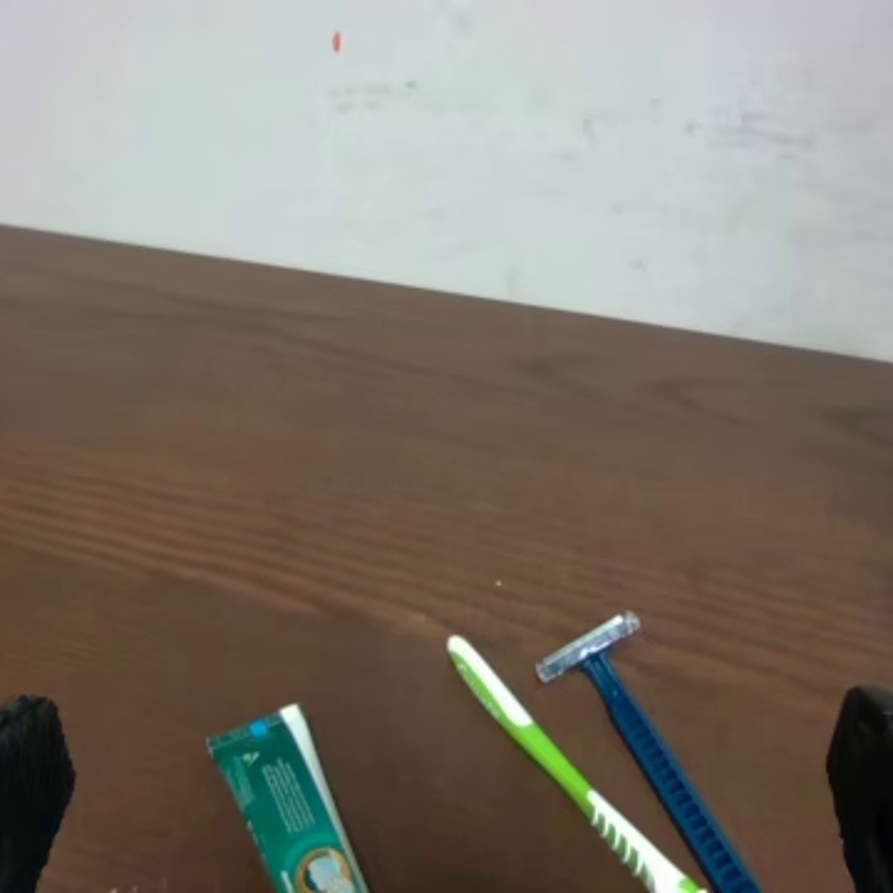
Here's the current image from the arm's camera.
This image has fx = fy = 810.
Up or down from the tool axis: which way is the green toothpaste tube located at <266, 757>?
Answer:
Down.
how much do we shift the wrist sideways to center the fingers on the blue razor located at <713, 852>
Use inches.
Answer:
3.5in to the right.
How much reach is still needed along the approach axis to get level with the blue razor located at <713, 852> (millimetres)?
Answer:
~100mm.
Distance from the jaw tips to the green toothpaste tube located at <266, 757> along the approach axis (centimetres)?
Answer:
~12.1cm.
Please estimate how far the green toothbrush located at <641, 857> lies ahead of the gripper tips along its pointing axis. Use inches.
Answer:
~3.7in.
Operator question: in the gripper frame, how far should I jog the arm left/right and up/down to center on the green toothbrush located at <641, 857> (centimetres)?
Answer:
6.5cm to the right and 14.8cm down.
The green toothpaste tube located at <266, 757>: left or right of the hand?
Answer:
Left.
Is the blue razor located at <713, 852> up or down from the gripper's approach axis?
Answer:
Down.
